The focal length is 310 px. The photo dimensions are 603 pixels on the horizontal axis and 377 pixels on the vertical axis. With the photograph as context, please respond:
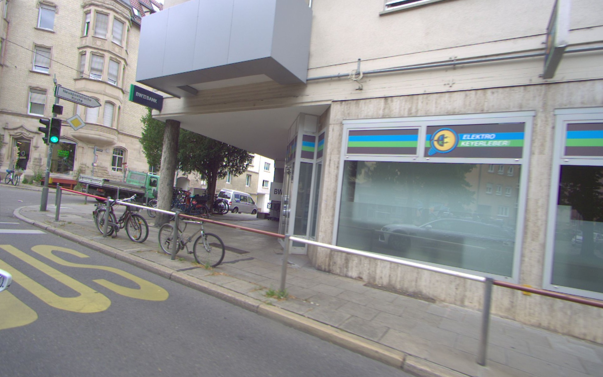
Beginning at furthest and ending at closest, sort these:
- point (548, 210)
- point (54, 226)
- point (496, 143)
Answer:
point (54, 226), point (496, 143), point (548, 210)

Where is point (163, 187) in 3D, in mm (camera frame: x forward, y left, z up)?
(9866, 4428, 298)

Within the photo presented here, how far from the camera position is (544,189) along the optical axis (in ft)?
15.6

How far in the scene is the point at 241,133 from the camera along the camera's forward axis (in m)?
10.8

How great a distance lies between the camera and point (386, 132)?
19.8 ft

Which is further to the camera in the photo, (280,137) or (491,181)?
(280,137)

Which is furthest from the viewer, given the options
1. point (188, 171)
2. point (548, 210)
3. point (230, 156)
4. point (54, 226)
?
point (230, 156)

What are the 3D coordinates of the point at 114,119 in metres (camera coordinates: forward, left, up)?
(26.41, 16.07, 6.33)

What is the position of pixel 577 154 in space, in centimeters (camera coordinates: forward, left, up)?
(457, -405, 60)

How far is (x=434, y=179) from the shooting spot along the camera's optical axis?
6.00m

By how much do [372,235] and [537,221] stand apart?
2623 mm

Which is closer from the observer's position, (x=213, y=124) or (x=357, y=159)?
(x=357, y=159)

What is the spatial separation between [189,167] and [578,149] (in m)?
13.3

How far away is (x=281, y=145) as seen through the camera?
40.4 ft

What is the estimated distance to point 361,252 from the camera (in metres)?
6.13

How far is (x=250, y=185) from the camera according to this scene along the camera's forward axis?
48.2 meters

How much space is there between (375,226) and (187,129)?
791 centimetres

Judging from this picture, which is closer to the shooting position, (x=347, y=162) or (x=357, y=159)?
(x=357, y=159)

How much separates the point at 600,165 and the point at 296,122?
5.85 m

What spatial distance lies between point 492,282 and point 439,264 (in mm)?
817

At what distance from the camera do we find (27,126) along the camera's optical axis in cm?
2444

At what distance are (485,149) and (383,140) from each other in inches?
68.5

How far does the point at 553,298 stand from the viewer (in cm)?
458
